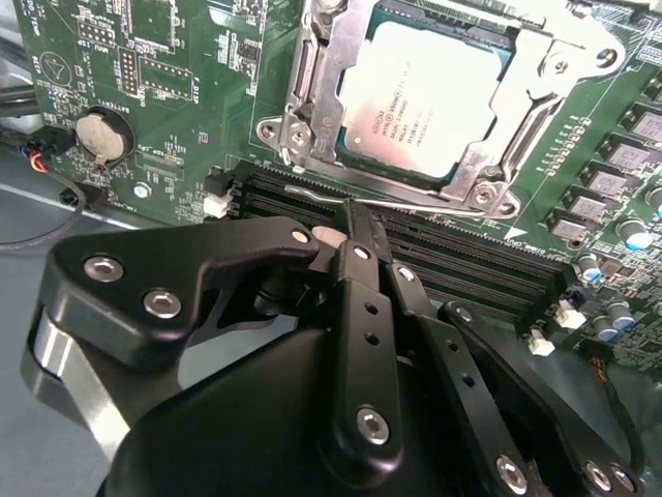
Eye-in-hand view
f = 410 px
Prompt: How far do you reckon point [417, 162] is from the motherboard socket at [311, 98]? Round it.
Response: 0.04 metres

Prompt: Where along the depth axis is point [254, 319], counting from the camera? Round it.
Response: 0.11 metres

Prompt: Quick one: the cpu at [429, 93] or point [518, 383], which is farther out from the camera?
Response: the cpu at [429, 93]

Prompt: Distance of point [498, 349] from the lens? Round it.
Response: 0.11 metres

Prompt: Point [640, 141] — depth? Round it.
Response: 0.13 metres

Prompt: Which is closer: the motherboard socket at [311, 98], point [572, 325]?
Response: the motherboard socket at [311, 98]

